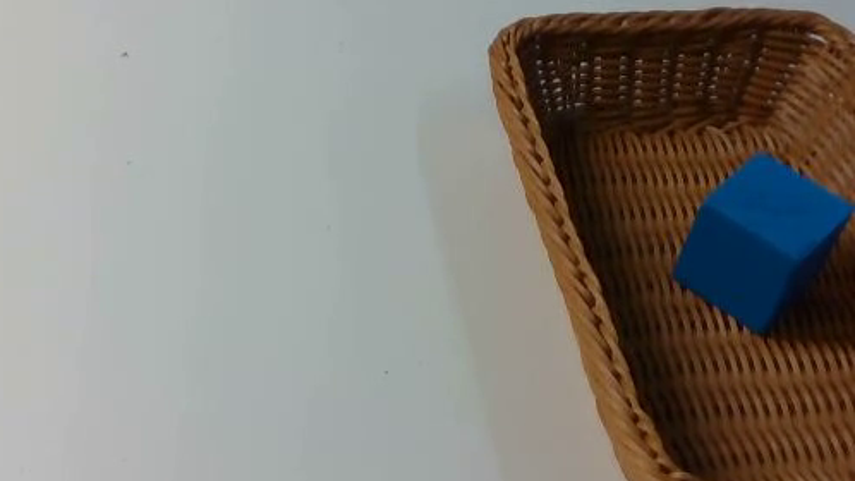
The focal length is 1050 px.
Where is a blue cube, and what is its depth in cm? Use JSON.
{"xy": [764, 231], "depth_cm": 46.5}
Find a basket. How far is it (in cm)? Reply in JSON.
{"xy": [632, 110], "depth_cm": 58.9}
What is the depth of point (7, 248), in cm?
53.3
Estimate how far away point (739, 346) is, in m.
0.491
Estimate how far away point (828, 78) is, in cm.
56.2
